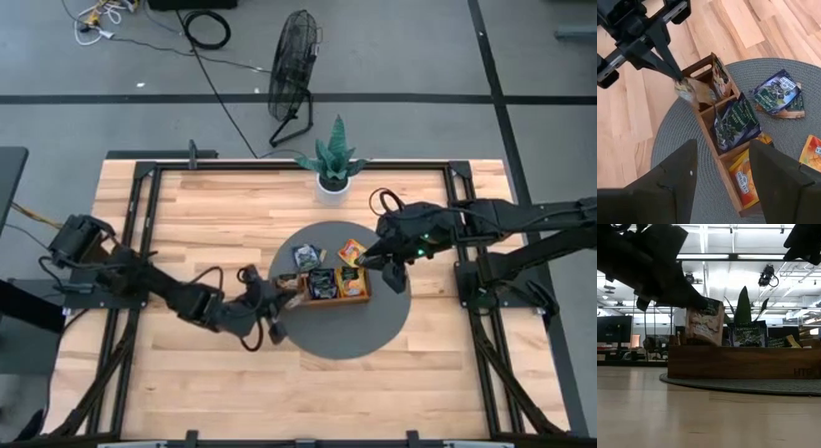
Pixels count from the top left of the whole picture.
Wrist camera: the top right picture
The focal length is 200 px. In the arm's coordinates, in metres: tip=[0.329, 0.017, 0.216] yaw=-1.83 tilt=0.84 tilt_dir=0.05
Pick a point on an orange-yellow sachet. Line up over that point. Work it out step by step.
Orange-yellow sachet: pixel (745, 177)
Going straight down, the gripper lands at: (760, 184)
Gap right in the picture ≈ -0.016 m
Gap up in the picture ≈ 0.005 m
Picture right, in the arm's axes = (cos(yaw), sin(yaw)) = (cos(-1.83), sin(-1.83)) = (-0.256, -0.967)
Picture up, in the arm's axes = (-sin(yaw), cos(yaw)) = (0.967, -0.256)
Move = gap right × picture right + gap up × picture up = -0.016 × (-0.256, -0.967) + 0.005 × (0.967, -0.256) = (0.009, 0.014) m
New position = tip + move = (0.329, 0.017) + (0.009, 0.014) = (0.338, 0.031) m
Distance to move = √(0.009² + 0.014²) = 0.017 m
Lined up to begin with (within 0.02 m)? 0.017 < 0.02, so yes
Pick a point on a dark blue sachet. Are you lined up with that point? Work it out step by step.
Dark blue sachet: pixel (776, 91)
Going straight down, the gripper lands at: (760, 184)
Gap right in the picture ≈ 0.042 m
Gap up in the picture ≈ 0.145 m
Picture right, in the arm's axes = (cos(yaw), sin(yaw)) = (cos(-1.83), sin(-1.83)) = (-0.256, -0.967)
Picture up, in the arm's axes = (-sin(yaw), cos(yaw)) = (0.967, -0.256)
Move = gap right × picture right + gap up × picture up = 0.042 × (-0.256, -0.967) + 0.145 × (0.967, -0.256) = (0.129, -0.078) m
New position = tip + move = (0.329, 0.017) + (0.129, -0.078) = (0.458, -0.061) m
Distance to move = √(0.129² + (-0.078)²) = 0.151 m
Lined up (within 0.02 m)? 0.151 ≥ 0.02, so no
